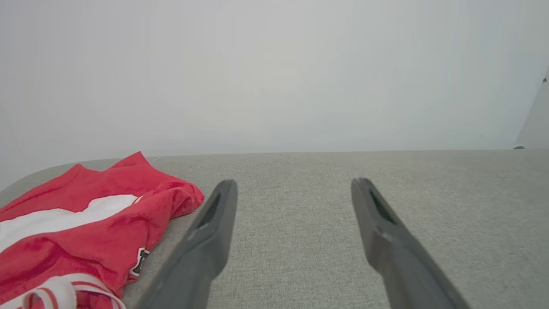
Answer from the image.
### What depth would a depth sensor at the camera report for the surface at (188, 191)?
32.3 centimetres

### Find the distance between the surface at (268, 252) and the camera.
27.9 centimetres

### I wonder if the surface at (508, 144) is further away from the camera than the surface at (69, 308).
Yes

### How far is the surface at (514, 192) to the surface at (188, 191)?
39.9 centimetres

